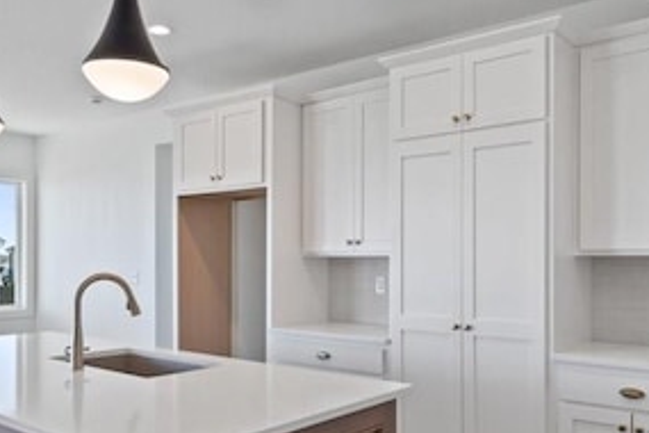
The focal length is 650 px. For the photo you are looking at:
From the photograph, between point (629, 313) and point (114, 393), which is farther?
point (629, 313)

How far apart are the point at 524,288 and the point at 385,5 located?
66.3 inches

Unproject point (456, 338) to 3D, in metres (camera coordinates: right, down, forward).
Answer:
(0.66, 0.62, 3.21)

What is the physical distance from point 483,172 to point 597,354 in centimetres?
99

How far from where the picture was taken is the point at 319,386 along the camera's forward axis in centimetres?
214

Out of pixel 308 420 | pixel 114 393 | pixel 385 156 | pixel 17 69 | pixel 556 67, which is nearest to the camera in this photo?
pixel 308 420

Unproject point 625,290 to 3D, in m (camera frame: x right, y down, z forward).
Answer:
(1.51, 0.38, 3.26)

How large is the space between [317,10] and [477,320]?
188 centimetres

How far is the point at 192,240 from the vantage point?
4707 millimetres

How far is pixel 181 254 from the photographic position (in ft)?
15.3

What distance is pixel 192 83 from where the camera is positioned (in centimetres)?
513

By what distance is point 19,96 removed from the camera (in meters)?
5.45

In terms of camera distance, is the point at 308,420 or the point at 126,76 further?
the point at 126,76

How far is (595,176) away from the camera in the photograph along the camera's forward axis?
311 centimetres

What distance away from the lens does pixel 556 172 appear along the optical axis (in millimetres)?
2983

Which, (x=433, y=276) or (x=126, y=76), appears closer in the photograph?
(x=126, y=76)

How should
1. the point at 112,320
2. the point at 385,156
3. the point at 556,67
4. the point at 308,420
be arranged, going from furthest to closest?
the point at 112,320, the point at 385,156, the point at 556,67, the point at 308,420

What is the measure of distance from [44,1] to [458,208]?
2422 millimetres

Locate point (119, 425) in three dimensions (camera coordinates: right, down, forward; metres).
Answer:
(-0.54, 0.55, 1.65)

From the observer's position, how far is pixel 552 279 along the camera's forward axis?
2.92m

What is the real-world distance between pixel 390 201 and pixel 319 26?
3.79 feet

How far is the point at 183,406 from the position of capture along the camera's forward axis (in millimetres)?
1862

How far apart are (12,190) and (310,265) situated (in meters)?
4.39
